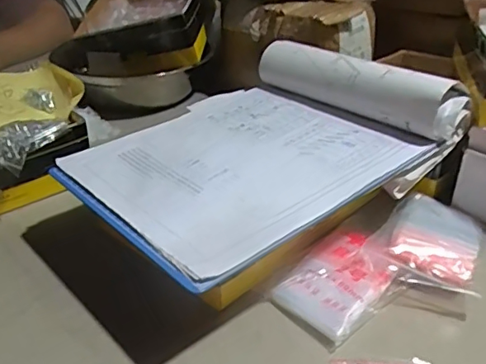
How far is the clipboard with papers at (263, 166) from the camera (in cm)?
45.6
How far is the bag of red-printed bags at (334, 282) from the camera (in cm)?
42.7
